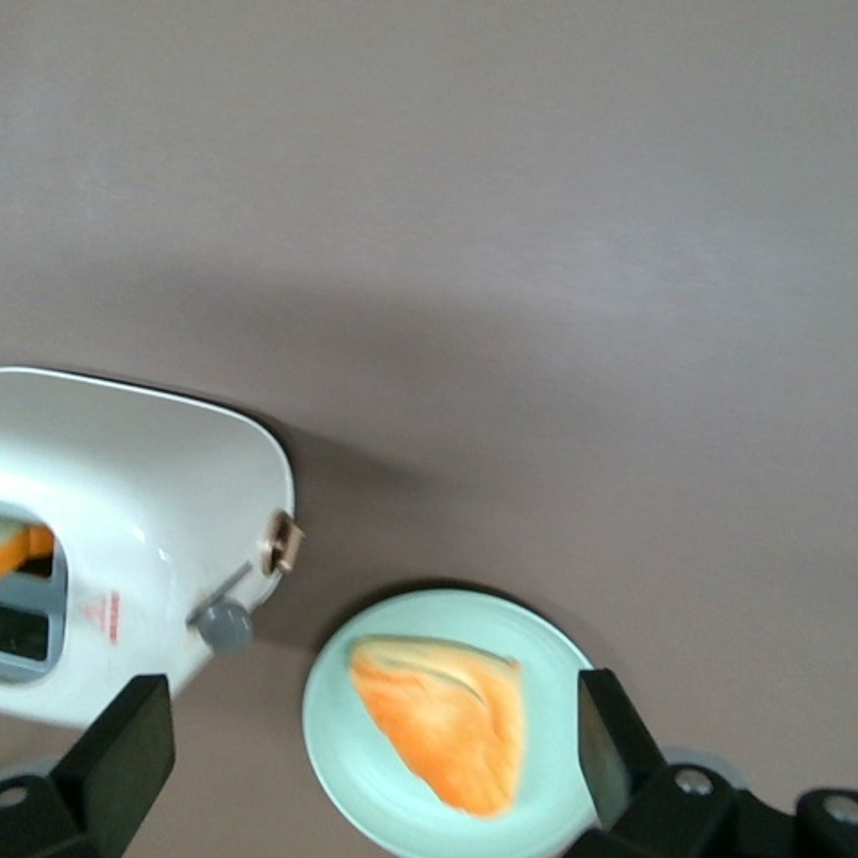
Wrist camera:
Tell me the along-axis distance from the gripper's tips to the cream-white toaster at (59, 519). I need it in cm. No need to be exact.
14 cm
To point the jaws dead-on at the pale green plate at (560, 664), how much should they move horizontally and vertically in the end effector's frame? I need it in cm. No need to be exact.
10 cm right / 13 cm down
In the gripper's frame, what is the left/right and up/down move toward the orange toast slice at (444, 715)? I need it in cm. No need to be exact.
2 cm right / 15 cm down
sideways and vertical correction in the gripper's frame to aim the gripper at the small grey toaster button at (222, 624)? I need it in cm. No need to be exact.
8 cm left / 5 cm down
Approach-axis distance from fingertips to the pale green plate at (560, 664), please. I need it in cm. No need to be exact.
27 cm
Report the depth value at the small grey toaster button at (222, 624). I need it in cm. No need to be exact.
31 cm
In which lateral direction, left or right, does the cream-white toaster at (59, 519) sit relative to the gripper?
left
